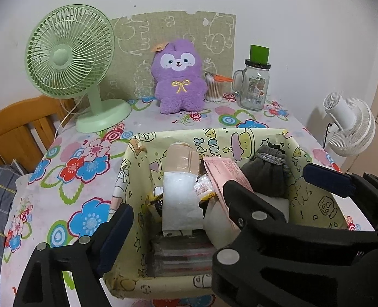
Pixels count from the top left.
Compute the depth of the white padded roll @ [179, 199] in camera coordinates. Give it in cm. -> around 14.6 cm
Which lies at a shorter distance from the camera: the surface at [143, 95] or the surface at [245, 137]? -> the surface at [245, 137]
I need the actual distance from the white padded roll @ [179, 199] to the surface at [143, 95], not the on-screen one. Give it in cm. -> around 46.6 cm
The surface at [142, 117] and the surface at [119, 188]: distance (cm)? -> around 32.4 cm
Camera distance of the surface at [189, 226] (cm)? -> around 13.2 cm
What's the 3D distance the surface at [245, 137] to the surface at [184, 128] (cm)? -> around 20.2 cm
Next, the distance between the surface at [70, 152] and the surface at [189, 226]. Give it in cm. -> around 33.6 cm
How far into the scene is the surface at [142, 117], counting from the camera (cm)? -> around 41.9 cm
